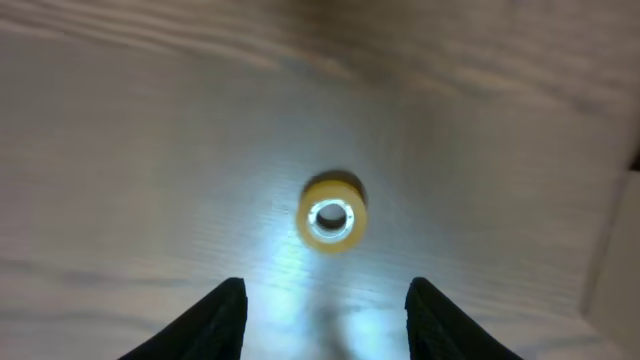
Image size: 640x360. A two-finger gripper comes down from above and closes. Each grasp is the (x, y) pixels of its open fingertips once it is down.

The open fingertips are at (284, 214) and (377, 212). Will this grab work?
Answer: Yes

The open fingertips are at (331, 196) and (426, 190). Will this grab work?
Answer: No

